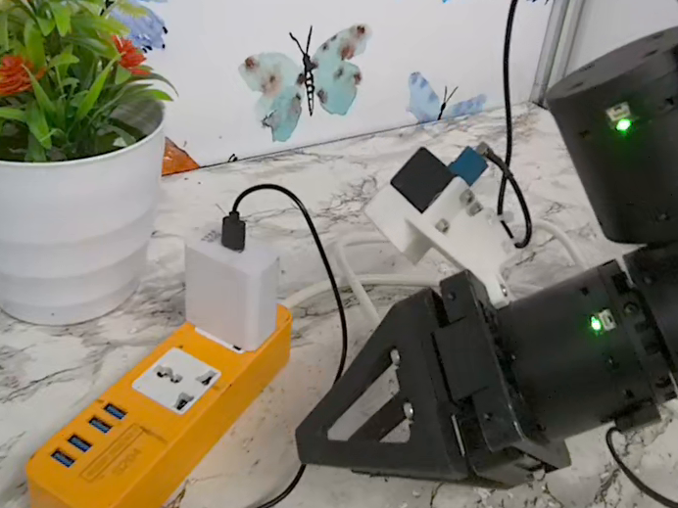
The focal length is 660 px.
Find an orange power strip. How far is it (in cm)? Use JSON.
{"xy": [109, 467], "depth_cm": 29.2}
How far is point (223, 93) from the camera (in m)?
0.612
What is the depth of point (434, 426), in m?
0.242
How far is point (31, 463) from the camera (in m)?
0.290
